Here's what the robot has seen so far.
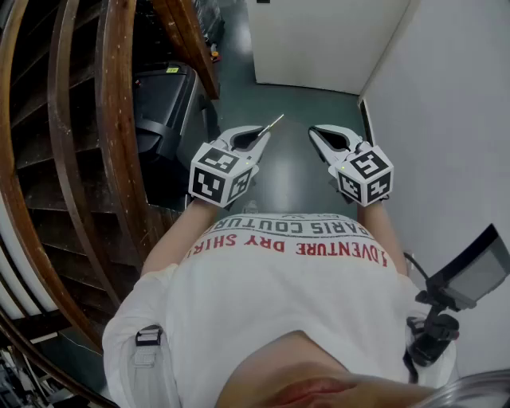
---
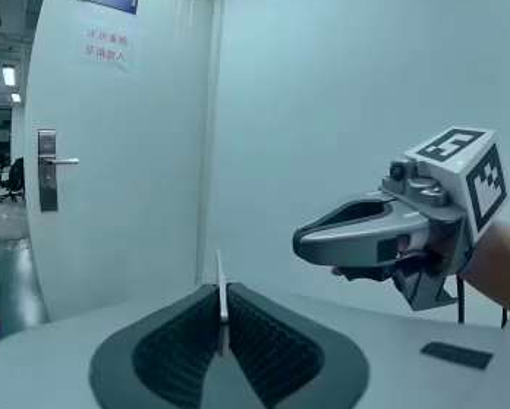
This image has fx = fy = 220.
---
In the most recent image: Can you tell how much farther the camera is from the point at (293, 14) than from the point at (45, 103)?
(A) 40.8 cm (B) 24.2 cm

B

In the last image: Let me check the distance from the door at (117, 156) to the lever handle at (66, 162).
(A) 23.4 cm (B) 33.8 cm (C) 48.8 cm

A

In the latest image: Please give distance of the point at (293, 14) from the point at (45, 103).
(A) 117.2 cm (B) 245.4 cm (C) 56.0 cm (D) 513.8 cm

A

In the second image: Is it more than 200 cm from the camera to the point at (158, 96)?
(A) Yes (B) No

B

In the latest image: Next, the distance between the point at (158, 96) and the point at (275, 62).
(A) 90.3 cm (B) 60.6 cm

B

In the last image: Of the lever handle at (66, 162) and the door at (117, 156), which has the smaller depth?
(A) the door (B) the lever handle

B

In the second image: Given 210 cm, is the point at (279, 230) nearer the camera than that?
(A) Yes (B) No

A

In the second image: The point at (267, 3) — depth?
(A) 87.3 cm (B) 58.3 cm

A

